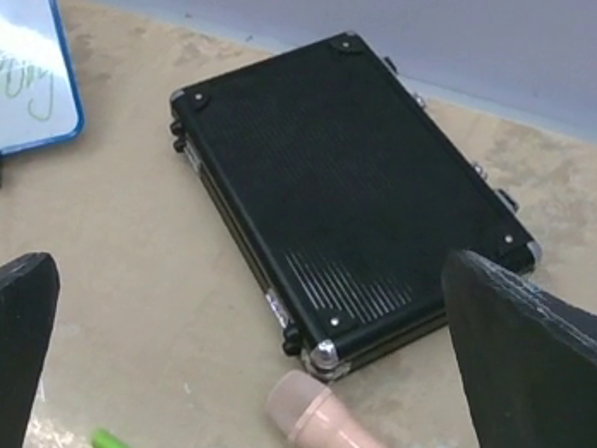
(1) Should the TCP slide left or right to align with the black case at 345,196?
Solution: Right
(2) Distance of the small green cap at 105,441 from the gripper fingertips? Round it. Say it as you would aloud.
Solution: Forty centimetres
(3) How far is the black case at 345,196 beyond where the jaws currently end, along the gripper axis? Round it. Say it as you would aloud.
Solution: Twenty-seven centimetres
